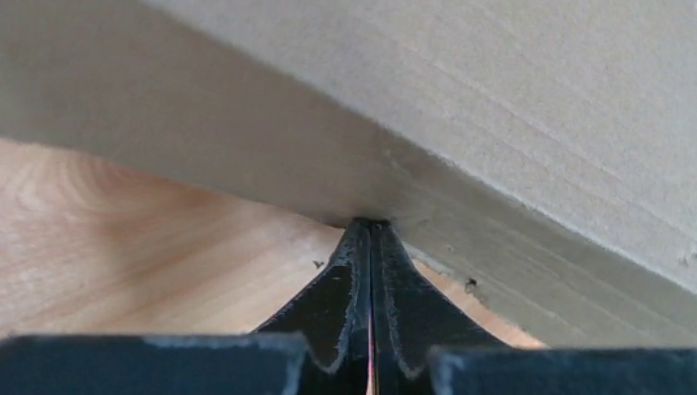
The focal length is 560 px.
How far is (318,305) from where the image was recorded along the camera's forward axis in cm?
9.1

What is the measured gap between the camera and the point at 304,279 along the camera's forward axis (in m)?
0.213

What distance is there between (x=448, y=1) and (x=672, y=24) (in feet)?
0.259

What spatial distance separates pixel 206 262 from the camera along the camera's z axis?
19.8cm

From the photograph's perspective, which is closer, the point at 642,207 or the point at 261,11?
the point at 261,11

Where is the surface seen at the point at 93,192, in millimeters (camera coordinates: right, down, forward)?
(-80, -2, 182)

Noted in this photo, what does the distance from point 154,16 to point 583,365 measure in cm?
8.7

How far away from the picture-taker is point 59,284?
0.591 feet

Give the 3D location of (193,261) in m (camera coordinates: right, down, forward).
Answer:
(-0.052, 0.021, 0.196)

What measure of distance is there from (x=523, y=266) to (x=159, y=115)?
9.0cm

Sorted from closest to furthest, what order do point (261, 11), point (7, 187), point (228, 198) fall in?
point (261, 11) → point (7, 187) → point (228, 198)

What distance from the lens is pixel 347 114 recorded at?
0.103 metres

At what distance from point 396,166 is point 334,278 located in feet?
0.086

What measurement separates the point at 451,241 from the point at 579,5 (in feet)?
0.218

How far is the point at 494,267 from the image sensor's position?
139 millimetres

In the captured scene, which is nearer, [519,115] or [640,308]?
[519,115]

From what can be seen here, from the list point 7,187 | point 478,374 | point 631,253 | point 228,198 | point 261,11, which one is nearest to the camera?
point 478,374

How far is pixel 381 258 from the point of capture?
11.3 centimetres

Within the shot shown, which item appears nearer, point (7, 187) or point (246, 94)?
point (246, 94)

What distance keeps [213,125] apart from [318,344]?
0.059m

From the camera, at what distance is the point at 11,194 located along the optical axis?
0.567 feet

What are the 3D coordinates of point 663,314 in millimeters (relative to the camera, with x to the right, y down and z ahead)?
(79, 30, 139)

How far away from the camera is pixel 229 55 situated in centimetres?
9.7
